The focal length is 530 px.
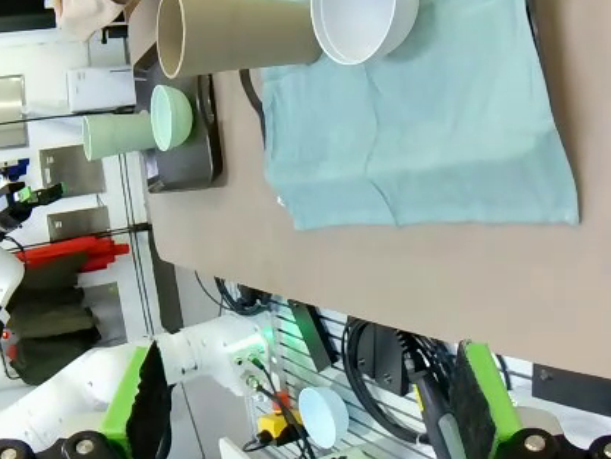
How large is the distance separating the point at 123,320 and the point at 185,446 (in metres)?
1.331

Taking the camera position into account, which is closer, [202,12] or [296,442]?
[202,12]

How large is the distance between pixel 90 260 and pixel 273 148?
3876mm

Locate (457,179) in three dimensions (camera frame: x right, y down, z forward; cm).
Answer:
(12.0, -3.8, 40.7)

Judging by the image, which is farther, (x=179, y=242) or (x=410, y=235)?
(x=179, y=242)

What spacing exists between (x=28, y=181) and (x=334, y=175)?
4.176 metres

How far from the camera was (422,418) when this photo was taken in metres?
0.676

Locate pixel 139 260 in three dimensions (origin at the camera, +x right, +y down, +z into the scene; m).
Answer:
(-1.451, 0.278, 4.529)

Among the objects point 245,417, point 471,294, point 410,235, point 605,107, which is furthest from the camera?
point 245,417

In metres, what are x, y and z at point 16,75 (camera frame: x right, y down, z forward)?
(-2.397, -1.258, 3.850)

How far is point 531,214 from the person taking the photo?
14.74 inches

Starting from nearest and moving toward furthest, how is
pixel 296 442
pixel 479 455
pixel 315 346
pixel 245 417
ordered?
pixel 479 455 < pixel 315 346 < pixel 296 442 < pixel 245 417

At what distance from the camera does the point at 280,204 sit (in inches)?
27.29

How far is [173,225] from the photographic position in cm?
109.8

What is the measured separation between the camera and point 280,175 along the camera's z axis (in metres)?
0.624

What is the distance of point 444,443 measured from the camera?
25.36 inches

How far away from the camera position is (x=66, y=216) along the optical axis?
4165 millimetres

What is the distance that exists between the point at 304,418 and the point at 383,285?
20.13 inches

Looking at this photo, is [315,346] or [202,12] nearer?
[202,12]

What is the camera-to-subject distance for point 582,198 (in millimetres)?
336

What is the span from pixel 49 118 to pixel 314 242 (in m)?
4.107

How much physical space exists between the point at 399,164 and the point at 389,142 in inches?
1.38

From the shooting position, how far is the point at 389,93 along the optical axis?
0.466 metres
